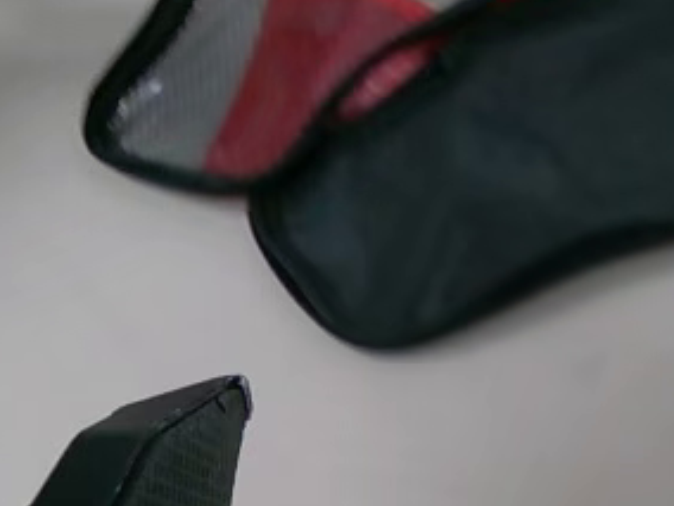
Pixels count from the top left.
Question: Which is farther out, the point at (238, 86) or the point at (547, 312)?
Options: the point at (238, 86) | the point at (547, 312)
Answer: the point at (238, 86)

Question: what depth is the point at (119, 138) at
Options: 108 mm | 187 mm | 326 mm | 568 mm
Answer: 326 mm

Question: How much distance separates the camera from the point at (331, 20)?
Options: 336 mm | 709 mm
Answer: 336 mm

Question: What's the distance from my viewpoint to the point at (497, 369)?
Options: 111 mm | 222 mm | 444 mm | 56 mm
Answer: 222 mm

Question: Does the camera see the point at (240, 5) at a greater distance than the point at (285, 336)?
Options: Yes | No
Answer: Yes

